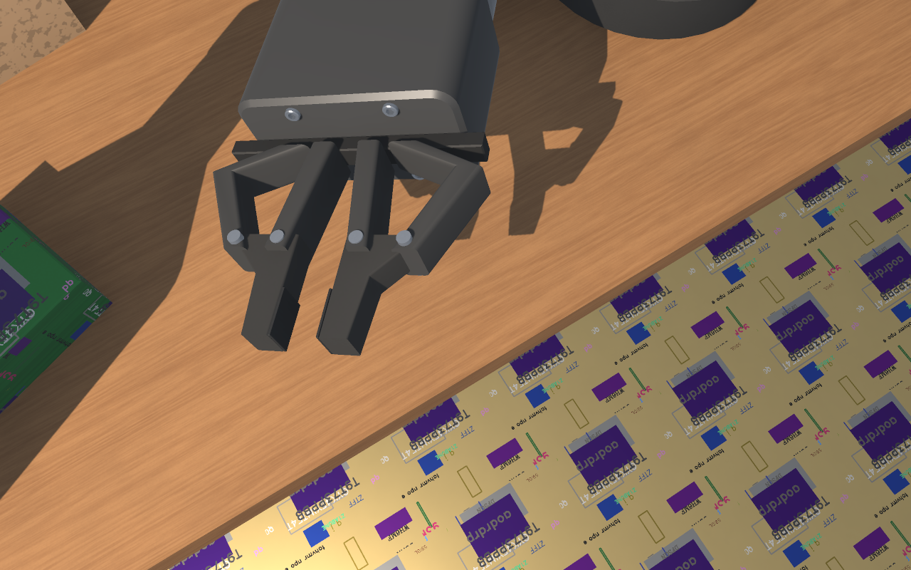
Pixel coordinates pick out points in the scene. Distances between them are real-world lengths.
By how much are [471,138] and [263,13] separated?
19.8 centimetres

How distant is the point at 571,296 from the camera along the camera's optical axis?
0.324 m

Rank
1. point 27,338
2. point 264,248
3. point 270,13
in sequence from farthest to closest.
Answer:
point 270,13 > point 27,338 > point 264,248

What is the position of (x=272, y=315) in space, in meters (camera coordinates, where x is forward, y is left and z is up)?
(0.213, 0.053, -0.009)

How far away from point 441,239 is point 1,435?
0.705 ft

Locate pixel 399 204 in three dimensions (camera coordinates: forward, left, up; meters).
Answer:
(0.338, 0.026, 0.037)

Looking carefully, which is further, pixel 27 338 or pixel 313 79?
pixel 27 338

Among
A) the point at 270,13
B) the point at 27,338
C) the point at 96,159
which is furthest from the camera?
the point at 270,13

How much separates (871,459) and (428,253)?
4.171ft

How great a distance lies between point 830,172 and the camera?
140.8 centimetres

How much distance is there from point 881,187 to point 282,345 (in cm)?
147.6

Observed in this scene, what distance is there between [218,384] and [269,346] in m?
0.105

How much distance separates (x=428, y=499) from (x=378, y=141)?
3.445 feet

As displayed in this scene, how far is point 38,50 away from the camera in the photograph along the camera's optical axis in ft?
1.177

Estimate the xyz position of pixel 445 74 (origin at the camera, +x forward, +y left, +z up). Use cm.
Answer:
(22.4, 0.3, 6.4)

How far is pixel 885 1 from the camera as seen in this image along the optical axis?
377mm

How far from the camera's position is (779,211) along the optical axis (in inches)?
54.31

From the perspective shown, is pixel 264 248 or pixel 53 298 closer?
pixel 264 248

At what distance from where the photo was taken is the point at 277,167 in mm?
247

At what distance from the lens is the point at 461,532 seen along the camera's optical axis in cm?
118.9

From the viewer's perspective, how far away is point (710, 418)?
1251 millimetres

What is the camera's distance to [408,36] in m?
0.235

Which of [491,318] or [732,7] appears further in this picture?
[732,7]
